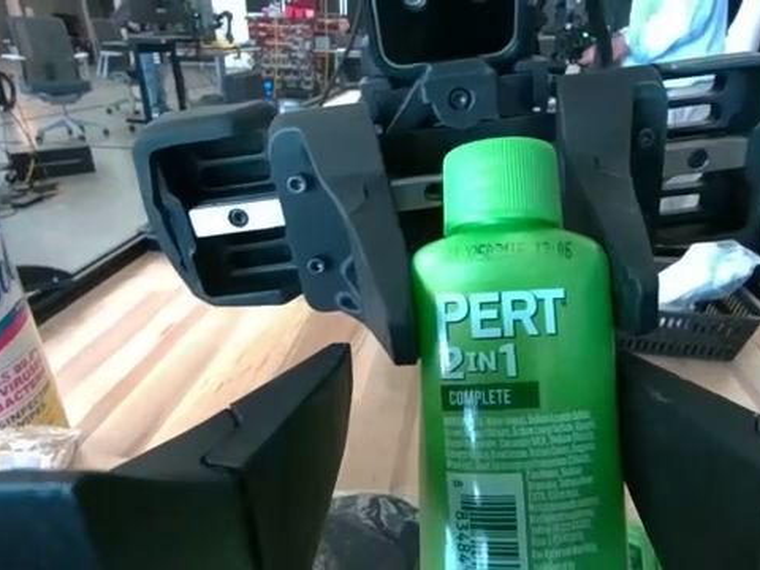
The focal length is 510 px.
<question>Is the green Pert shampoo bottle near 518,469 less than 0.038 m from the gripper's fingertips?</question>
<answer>yes</answer>
